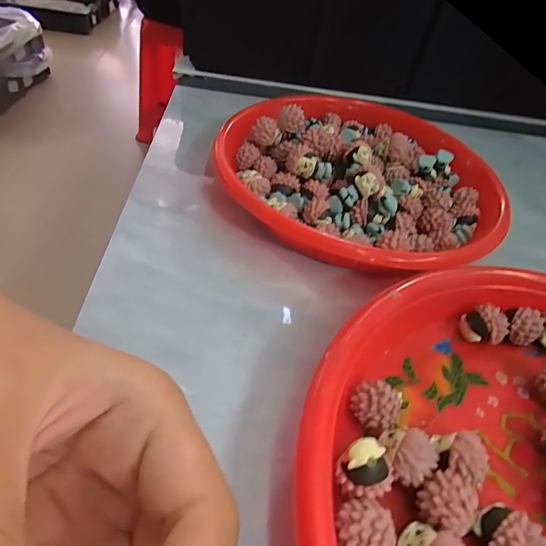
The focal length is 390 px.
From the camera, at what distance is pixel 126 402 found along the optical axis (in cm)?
9.7

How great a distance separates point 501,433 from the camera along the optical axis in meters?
0.170

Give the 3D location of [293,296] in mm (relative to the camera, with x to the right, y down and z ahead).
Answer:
(11, 13, 212)

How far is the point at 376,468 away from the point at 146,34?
1906 mm

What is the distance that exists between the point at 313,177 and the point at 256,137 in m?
0.053

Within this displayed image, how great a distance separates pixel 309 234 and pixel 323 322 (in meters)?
0.047

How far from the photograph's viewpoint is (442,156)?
0.284 m

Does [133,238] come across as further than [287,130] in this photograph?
No

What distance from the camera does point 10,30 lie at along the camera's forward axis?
197.2 cm

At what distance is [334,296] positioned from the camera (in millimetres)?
213

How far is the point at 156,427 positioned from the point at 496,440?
0.150 m

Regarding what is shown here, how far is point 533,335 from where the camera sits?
0.645ft

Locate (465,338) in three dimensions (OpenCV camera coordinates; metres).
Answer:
(0.100, 0.034, 0.201)

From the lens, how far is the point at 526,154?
410 millimetres

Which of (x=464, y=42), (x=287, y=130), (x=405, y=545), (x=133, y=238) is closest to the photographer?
(x=405, y=545)

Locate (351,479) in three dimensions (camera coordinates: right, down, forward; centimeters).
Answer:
(2.8, 7.2, 13.5)

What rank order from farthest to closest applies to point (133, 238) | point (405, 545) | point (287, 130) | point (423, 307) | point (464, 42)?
point (464, 42), point (287, 130), point (133, 238), point (423, 307), point (405, 545)

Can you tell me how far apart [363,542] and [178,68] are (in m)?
0.414

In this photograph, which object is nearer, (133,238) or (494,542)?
(494,542)

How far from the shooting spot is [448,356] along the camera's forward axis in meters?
0.194

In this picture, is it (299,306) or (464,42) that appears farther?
(464,42)

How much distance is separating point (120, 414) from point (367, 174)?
7.67 inches

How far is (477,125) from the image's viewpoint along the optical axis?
42.4 centimetres
